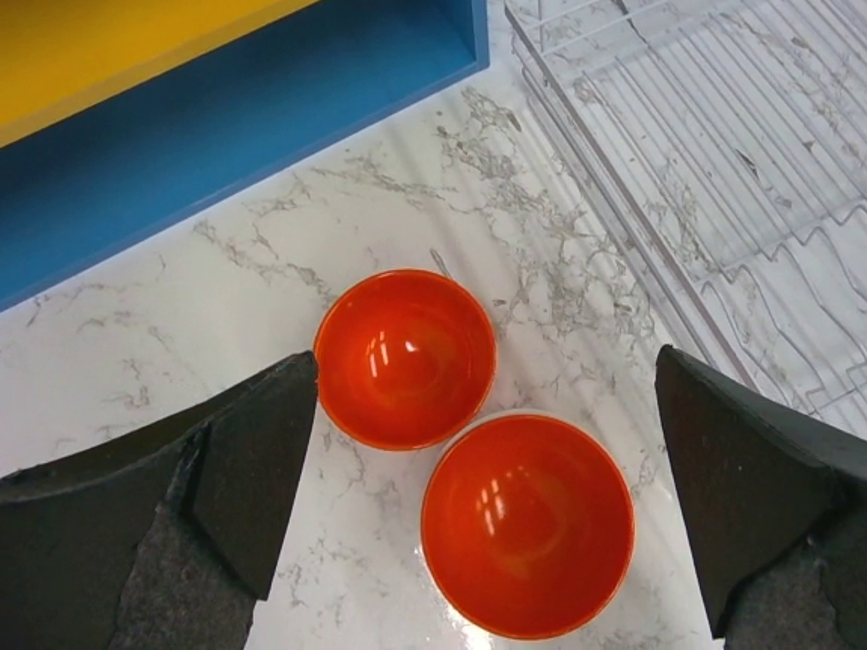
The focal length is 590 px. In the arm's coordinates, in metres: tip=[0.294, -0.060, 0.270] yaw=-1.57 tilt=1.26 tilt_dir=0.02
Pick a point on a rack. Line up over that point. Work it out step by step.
Rack: pixel (751, 95)
Spot straight below the gripper: (512, 457)
Offset right in the picture ~ 0.197 m
Offset up in the picture ~ 0.285 m
Picture right, in the arm's axes = (cos(yaw), sin(yaw)) = (cos(-1.57), sin(-1.57)) = (0.001, -1.000)
Picture up, in the arm's axes = (-sin(yaw), cos(yaw)) = (1.000, 0.001)
Move = offset right * picture right + offset up * picture up = 0.197 * (0.001, -1.000) + 0.285 * (1.000, 0.001) = (0.285, -0.197) m
Goal = tip + move = (0.294, -0.060) + (0.285, -0.197) = (0.579, -0.257) m
Length of the move = sqrt(0.285**2 + (-0.197)**2) = 0.346 m
Lined up already (within 0.02 m)? 0.346 >= 0.02, so no
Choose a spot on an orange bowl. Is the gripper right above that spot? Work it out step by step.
Orange bowl: pixel (528, 505)
Spot straight below the gripper: (512, 457)
Offset right in the picture ~ 0.008 m
Offset up in the picture ~ -0.026 m
Picture right, in the arm's axes = (cos(yaw), sin(yaw)) = (cos(-1.57), sin(-1.57)) = (0.001, -1.000)
Picture up, in the arm's axes = (-sin(yaw), cos(yaw)) = (1.000, 0.001)
Move = offset right * picture right + offset up * picture up = 0.008 * (0.001, -1.000) + (-0.026) * (1.000, 0.001) = (-0.026, -0.008) m
Goal = tip + move = (0.294, -0.060) + (-0.026, -0.008) = (0.268, -0.068) m
Length of the move = sqrt((-0.026)**2 + (-0.008)**2) = 0.027 m
Lined up (within 0.02 m)? 0.027 >= 0.02, so no
